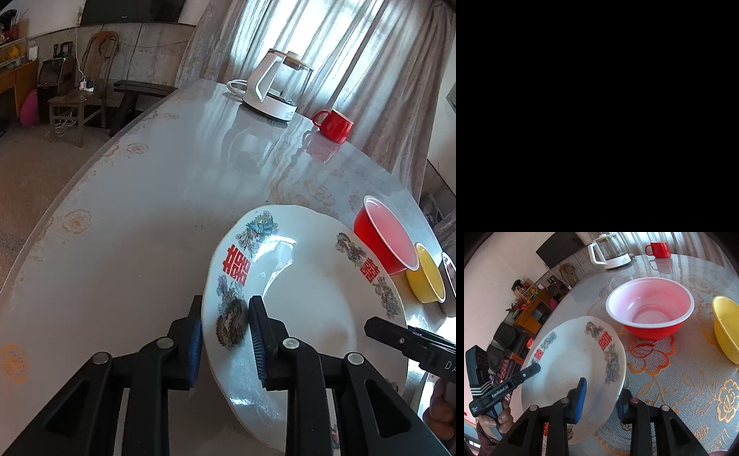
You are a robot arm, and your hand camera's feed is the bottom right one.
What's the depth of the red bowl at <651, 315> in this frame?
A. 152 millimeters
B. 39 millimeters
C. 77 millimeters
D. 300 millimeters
A

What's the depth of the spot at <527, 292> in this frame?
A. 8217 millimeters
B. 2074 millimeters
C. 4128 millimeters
B

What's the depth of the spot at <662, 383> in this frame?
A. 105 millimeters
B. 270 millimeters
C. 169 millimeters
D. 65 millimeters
A

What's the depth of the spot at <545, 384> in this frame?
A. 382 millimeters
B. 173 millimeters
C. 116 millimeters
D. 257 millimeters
B

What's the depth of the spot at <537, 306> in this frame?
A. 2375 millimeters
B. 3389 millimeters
A

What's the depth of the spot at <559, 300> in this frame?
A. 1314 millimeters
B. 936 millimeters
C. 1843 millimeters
C

